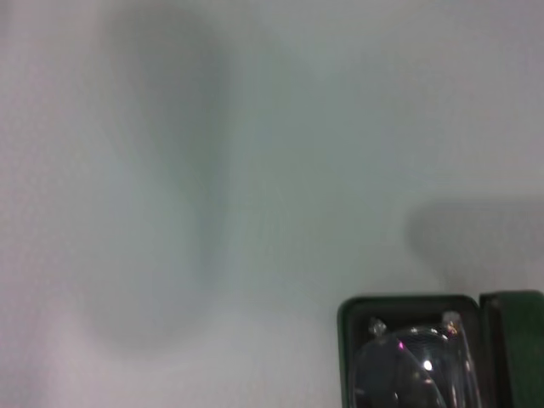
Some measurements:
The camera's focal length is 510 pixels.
Could you estimate how far pixel x=97, y=170 is from the camera?
A) 3 cm
B) 27 cm
C) 13 cm
D) 6 cm

B

Please tell me the depth of pixel x=60, y=359 as seen from the camera.
A) 25 cm
B) 48 cm

A

what is distance of pixel x=249, y=171 to the camera
A) 18 cm
B) 28 cm

B

Tell me the distance from the viewpoint to pixel x=73, y=189.
A) 15 cm
B) 27 cm
C) 49 cm
D) 8 cm

B

Is the separation between pixel x=304, y=268 and the camera under 49 cm?
A) Yes
B) No

A

Is pixel x=247, y=382 less than 20 cm away from where the picture was taken?
A) Yes
B) No

B

In this picture, how far from the camera is pixel x=195, y=266?
A) 26 cm
B) 14 cm

A

